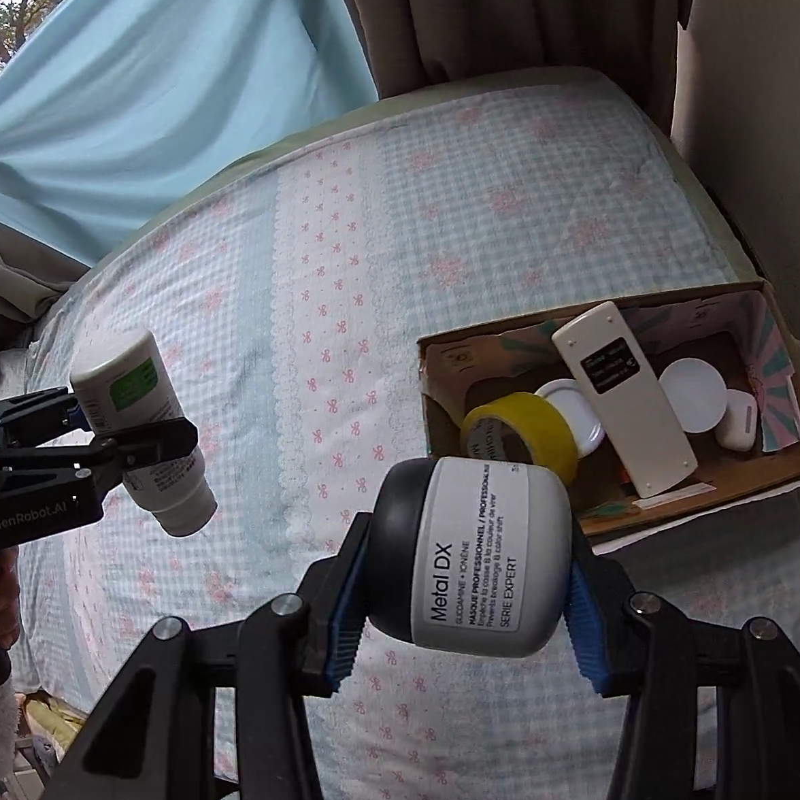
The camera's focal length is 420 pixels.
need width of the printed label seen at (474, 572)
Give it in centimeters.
Around 2.1 cm across.
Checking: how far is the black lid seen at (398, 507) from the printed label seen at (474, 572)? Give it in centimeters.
Around 2.2 cm, point to point.
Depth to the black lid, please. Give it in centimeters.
It's roughly 9.2 cm from the lens.
